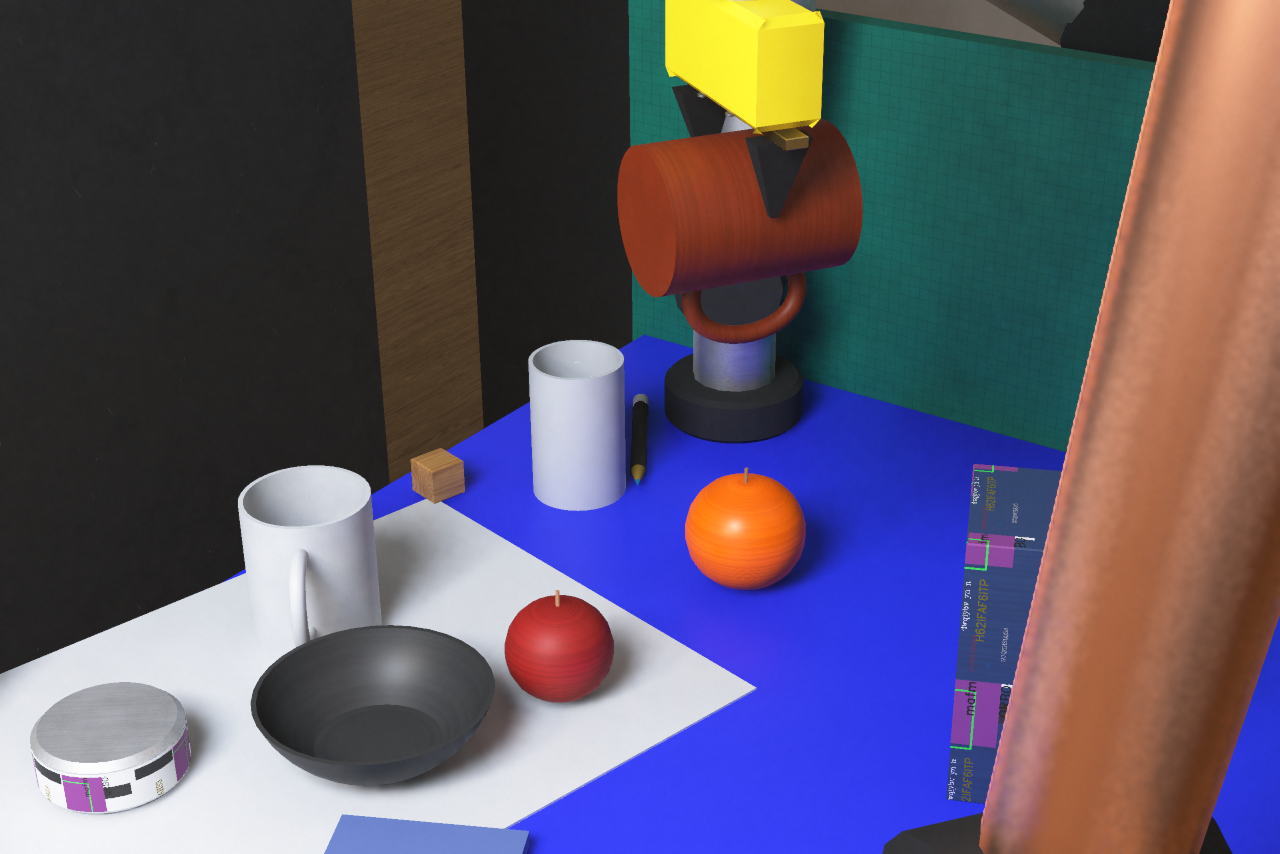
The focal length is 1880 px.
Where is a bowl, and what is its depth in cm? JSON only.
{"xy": [373, 703], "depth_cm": 111.9}
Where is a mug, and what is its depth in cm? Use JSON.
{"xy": [308, 561], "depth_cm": 113.2}
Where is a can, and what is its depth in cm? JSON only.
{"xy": [110, 748], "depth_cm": 103.2}
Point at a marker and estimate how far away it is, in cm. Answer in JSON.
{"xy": [639, 437], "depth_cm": 141.3}
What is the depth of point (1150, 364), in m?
0.554
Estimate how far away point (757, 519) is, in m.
1.200
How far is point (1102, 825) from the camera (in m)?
0.654
